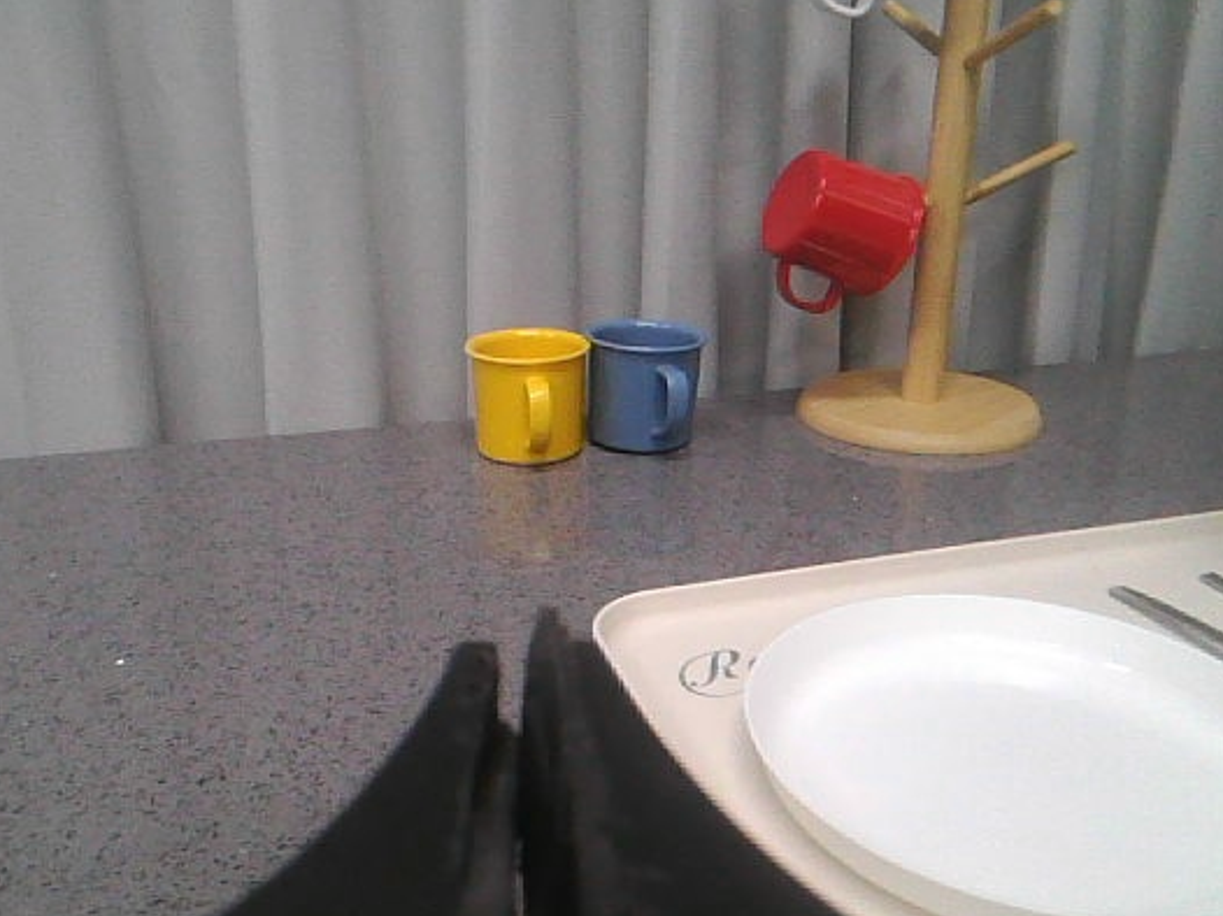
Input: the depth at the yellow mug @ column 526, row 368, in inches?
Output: 26.2
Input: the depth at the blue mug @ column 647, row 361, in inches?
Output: 26.9
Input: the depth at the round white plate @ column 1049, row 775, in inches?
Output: 15.4
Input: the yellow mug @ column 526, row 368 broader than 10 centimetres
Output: No
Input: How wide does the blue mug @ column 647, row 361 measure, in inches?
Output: 2.6
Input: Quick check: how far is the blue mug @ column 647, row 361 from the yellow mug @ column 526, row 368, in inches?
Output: 3.0
